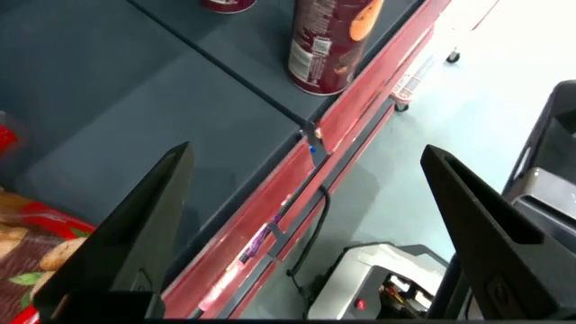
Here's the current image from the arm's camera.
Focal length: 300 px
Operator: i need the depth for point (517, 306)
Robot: Around 7.6 cm.
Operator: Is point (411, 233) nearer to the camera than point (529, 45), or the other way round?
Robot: Point (411, 233).
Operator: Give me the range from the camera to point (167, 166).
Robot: Around 10.3 cm.
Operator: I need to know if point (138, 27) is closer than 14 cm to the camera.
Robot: No.
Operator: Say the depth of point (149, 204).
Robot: Around 8.7 cm.
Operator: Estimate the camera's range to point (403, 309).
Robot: Around 93.0 cm.
